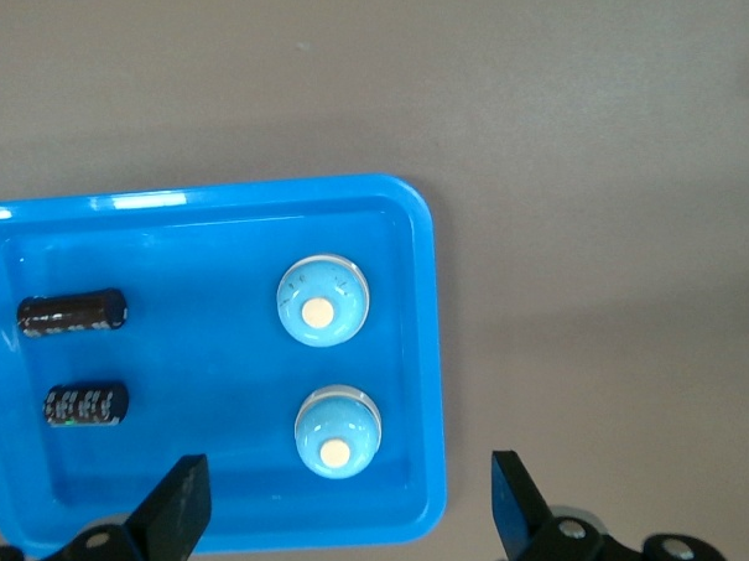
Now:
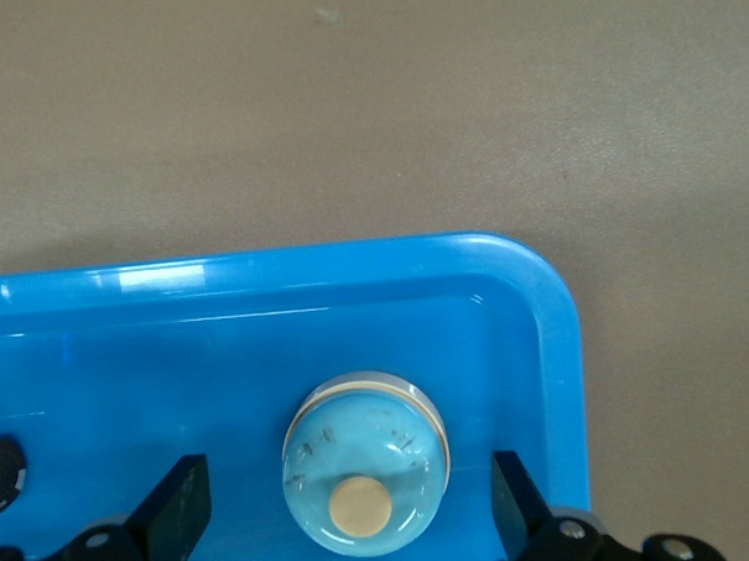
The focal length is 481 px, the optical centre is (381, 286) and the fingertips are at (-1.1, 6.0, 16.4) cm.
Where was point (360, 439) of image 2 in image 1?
[318, 281]
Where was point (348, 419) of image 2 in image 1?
[312, 271]
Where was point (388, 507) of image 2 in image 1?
[331, 312]
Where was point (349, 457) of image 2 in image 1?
[313, 289]
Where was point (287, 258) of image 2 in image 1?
[280, 185]
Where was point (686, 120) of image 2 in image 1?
[504, 114]
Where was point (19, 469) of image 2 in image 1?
[124, 308]
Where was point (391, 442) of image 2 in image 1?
[335, 283]
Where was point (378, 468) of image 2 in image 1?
[327, 295]
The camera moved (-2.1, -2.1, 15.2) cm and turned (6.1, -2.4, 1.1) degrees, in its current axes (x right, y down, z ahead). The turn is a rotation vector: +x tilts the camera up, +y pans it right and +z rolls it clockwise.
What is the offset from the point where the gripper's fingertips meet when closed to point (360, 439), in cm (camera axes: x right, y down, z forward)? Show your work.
In image 1: (318, 281)
Lens distortion: small
Without the rotation = (318, 281) rotated by (-6.1, 2.4, -1.1) degrees = (339, 333)
Disparity in y = 333 − 439 = -106 px
Pixels from centre = 333 − 286 = 47 px
Depth = (focal length × move down − pixels from centre × move ahead) / disparity = (481 × (-2.1) − 47 × 15.2) / (-106) = (-1010.1 − 714.4) / (-106) = -1724.5 / (-106) = 16.3 cm
Right of the camera = (x − centre x) × depth / focal length = (360 − 381) × 16.3 / 481 = -0.7 cm
Down from the camera = (y − centre y) × depth / focal length = (439 − 286) × 16.3 / 481 = 5.2 cm
Offset = (right, down, depth) − fingertips = (-0.7, 5.2, 16.3) − (-1.1, 6.0, 16.4) = (0.4, -0.8, -0.1) cm
Between the fingers? yes
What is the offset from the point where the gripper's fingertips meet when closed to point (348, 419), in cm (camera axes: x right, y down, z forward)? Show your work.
In image 1: (312, 271)
Lens distortion: small
Without the rotation = (312, 271) rotated by (-6.1, 2.4, -1.1) degrees = (333, 323)
Disparity in y = 323 − 419 = -96 px
Pixels from centre = 323 − 286 = 37 px
Depth = (focal length × move down − pixels from centre × move ahead) / disparity = (481 × (-2.1) − 37 × 15.2) / (-96) = (-1010.1 − 562.4) / (-96) = -1572.5 / (-96) = 16.4 cm
Right of the camera = (x − centre x) × depth / focal length = (348 − 381) × 16.4 / 481 = -1.1 cm
Down from the camera = (y − centre y) × depth / focal length = (419 − 286) × 16.4 / 481 = 4.5 cm
Offset = (right, down, depth) − fingertips = (-1.1, 4.5, 16.4) − (-1.1, 6.0, 16.4) = (0.0, -1.5, 0.0) cm
Between the fingers? maybe
